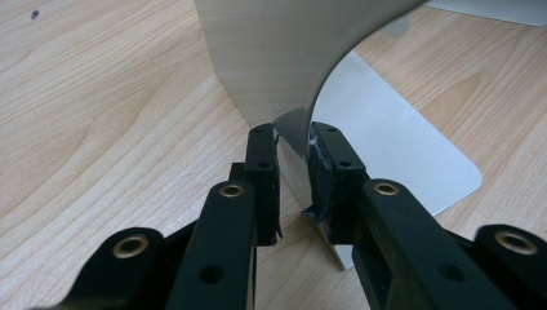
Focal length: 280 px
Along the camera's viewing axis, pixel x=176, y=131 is 15.4 centimeters out.
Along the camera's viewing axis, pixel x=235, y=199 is 7.1 centimeters out.
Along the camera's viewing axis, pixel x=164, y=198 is 13.4 centimeters out.
